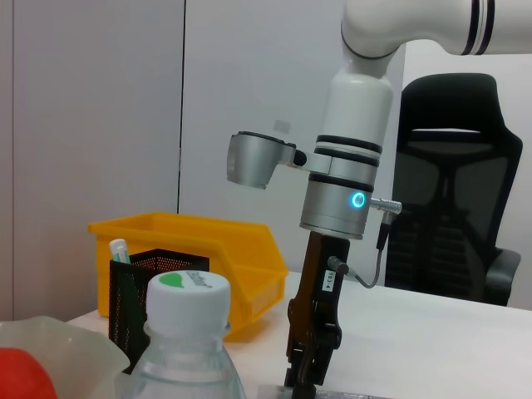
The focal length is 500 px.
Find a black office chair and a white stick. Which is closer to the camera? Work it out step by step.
Black office chair: pixel (453, 216), depth ~ 168.3 cm
White stick: pixel (119, 250), depth ~ 49.2 cm
Compare the depths: 49.2 < 168.3
Answer: white stick
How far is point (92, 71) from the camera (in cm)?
70.3
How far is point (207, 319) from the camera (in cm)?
18.6
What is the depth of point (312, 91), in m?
0.88
